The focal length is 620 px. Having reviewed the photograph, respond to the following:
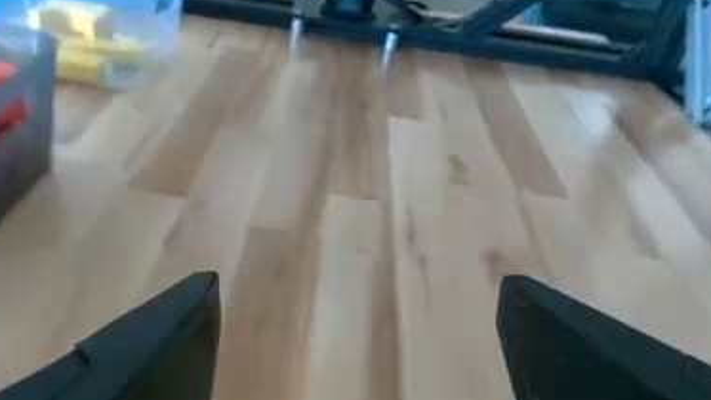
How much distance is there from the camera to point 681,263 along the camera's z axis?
40.3 cm

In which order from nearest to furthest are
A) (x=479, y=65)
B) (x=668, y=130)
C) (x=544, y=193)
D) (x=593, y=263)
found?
(x=593, y=263) < (x=544, y=193) < (x=668, y=130) < (x=479, y=65)

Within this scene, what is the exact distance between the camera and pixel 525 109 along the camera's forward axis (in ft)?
1.936

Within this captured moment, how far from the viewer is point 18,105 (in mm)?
319

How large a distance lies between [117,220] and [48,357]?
10.6 cm

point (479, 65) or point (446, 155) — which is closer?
point (446, 155)

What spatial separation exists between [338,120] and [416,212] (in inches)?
5.34

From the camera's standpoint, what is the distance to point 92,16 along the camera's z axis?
0.470m

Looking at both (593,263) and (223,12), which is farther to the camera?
(223,12)

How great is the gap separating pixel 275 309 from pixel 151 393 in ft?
0.790

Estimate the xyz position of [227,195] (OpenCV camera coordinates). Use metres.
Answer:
(-0.082, -0.003, 0.388)

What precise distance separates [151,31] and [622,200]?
0.399 meters

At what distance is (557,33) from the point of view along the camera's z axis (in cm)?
75.9

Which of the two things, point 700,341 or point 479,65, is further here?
point 479,65

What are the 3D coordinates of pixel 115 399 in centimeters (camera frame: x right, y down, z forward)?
(-2.5, 2.0, 6.1)

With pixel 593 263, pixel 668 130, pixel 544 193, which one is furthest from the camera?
pixel 668 130

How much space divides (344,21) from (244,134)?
276 millimetres

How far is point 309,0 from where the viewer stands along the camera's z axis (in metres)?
0.718

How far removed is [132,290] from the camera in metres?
0.300

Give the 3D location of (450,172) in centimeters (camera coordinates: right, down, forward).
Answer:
(6.9, -2.0, 46.2)

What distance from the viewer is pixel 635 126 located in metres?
0.598

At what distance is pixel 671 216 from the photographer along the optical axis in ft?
1.498

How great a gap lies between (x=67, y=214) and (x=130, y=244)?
0.156ft
